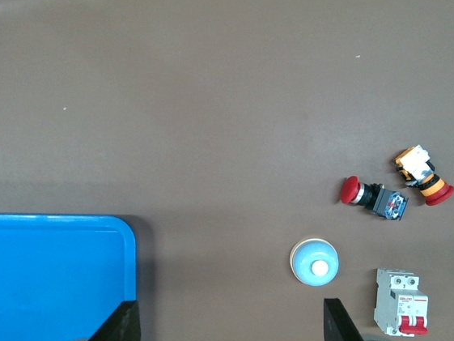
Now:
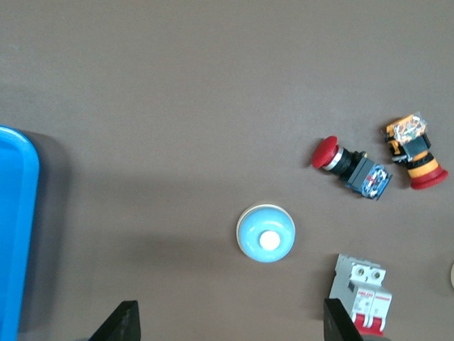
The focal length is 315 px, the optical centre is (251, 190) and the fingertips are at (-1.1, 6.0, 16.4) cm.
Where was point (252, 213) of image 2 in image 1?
[301, 248]
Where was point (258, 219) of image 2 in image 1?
[307, 252]
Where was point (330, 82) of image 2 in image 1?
[343, 132]
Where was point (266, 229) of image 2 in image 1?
[315, 259]
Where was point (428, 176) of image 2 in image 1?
[438, 194]
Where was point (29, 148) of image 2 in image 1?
[127, 228]
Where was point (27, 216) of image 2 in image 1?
[132, 279]
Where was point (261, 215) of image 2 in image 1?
[309, 249]
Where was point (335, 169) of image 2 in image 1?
[361, 202]
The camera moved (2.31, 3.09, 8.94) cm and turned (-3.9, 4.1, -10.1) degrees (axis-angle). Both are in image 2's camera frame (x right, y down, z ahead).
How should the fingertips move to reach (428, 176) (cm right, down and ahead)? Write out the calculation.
Match in image 1: (438, 194)
Lens distortion: small
With the camera's turn undone = (438, 194) rotated by (3.9, -4.1, 10.1) degrees = (407, 202)
Shift in y = 202 - 176 = 26 px
Pixels from centre = 202 - 190 = 12 px
Depth = (focal length · move down - pixels from centre · move ahead) / shift = (315 · 3.09 - 12 · 8.94) / 26 = (973.35 - 107.28) / 26 = 866.07 / 26 = 33.3 cm
Right of the camera ≈ 18.9 cm
Down from the camera ≈ -1.5 cm
Offset = (right, down, depth) - fingertips = (18.9, -1.5, 33.3) - (-1.1, 6.0, 16.4) = (20.0, -7.5, 16.9) cm
Between the fingers? no
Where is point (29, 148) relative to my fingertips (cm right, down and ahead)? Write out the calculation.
Match in image 1: (127, 228)
Lens distortion: small
With the camera's turn undone = (127, 228) rotated by (3.9, -4.1, 10.1) degrees = (98, 182)
Shift in x = 98 - 29 = 69 px
Pixels from centre = 98 - 251 = -153 px
Depth = (focal length · move right - pixels from centre · move ahead) / shift = (315 · 2.31 - (-153) · 8.94) / 69 = (727.65 - (-1367.82)) / 69 = 2095.47 / 69 = 30.4 cm
Right of the camera ≈ -21.8 cm
Down from the camera ≈ -4.1 cm
Offset = (right, down, depth) - fingertips = (-21.8, -4.1, 30.4) - (-1.1, 6.0, 16.4) = (-20.7, -10.1, 14.0) cm
Between the fingers? no
